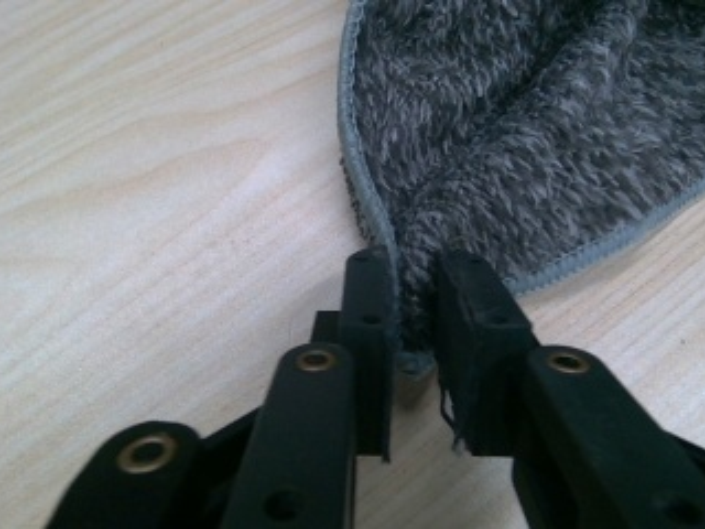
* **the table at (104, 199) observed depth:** 13.1 cm
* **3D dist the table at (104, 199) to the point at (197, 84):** 4.3 cm
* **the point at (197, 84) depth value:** 14.4 cm
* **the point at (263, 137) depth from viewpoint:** 13.6 cm
